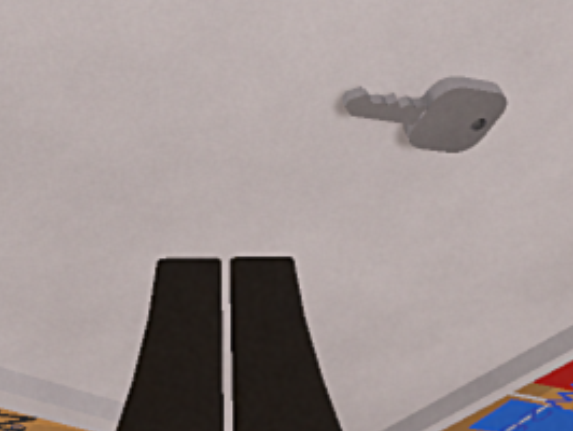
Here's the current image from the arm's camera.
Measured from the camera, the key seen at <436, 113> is 21.5 cm away.
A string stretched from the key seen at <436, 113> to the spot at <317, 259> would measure 6.1 cm.
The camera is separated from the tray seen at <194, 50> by 18.5 cm.
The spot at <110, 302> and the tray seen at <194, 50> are 9.0 cm apart.
